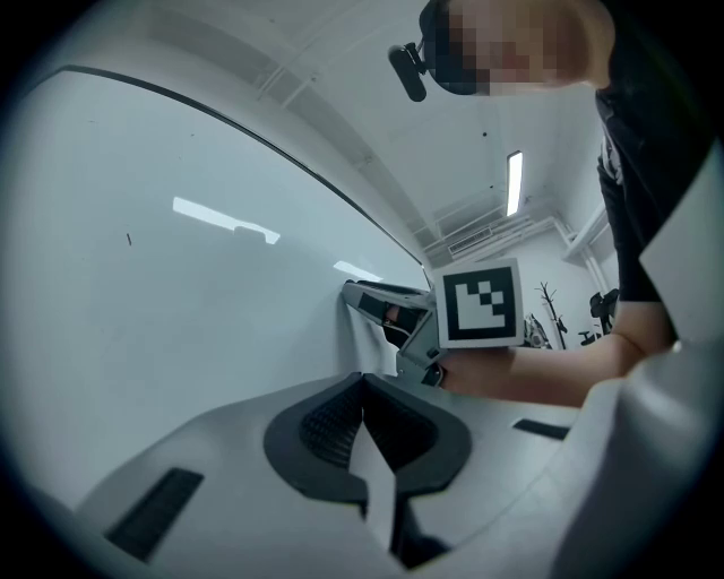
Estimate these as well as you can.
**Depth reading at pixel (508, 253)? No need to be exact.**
roughly 3.2 m

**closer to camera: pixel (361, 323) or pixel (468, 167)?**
pixel (361, 323)

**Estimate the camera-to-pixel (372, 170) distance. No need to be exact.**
roughly 2.0 m

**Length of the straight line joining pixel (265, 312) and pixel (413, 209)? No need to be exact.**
roughly 3.2 m

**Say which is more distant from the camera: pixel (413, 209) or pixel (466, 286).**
pixel (413, 209)

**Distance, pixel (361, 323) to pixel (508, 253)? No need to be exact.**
roughly 4.6 m

